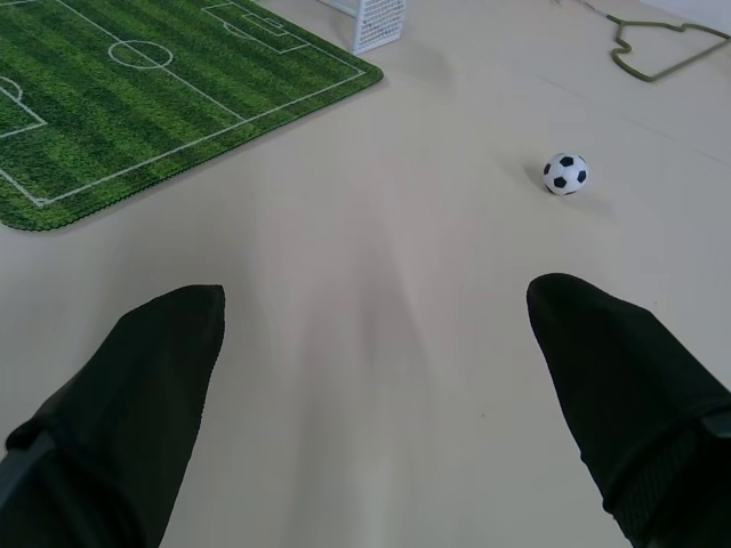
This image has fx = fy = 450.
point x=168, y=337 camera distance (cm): 7.2
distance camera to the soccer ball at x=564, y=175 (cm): 25.0
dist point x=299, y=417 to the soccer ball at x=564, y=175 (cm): 19.8
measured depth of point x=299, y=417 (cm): 14.5
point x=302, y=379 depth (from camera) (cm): 15.4
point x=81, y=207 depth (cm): 18.2
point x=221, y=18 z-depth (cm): 33.4
